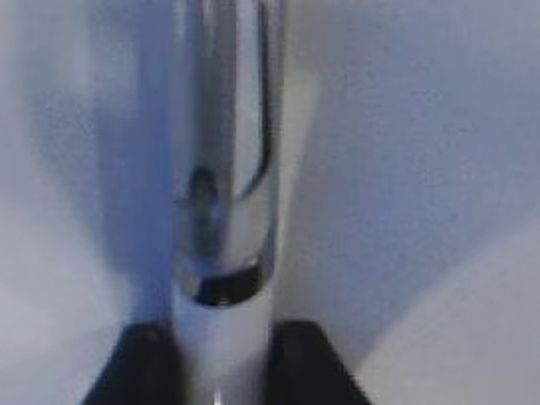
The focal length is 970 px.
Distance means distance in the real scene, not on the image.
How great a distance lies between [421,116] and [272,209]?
0.064ft

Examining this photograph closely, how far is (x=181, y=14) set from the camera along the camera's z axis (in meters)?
0.101

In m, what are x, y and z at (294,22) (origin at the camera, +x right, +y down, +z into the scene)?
(0.003, -0.019, 0.104)

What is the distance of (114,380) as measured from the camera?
101 millimetres

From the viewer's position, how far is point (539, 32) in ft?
0.339

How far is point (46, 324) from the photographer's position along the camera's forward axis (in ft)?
0.400

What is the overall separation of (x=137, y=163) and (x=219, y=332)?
21 millimetres

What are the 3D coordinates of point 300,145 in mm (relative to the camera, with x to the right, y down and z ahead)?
(3, -6, 110)

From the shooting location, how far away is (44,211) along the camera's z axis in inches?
4.53

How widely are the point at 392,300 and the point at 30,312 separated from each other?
0.045 m

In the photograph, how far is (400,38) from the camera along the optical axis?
0.104m

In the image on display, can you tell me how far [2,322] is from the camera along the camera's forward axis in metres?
0.122

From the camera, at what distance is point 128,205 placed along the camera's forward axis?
114mm
